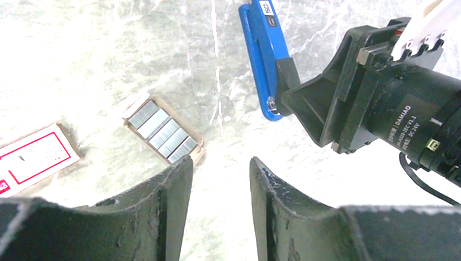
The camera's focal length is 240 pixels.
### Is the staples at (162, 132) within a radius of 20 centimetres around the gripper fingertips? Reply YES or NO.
YES

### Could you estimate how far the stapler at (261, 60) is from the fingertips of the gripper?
roughly 18.7 centimetres

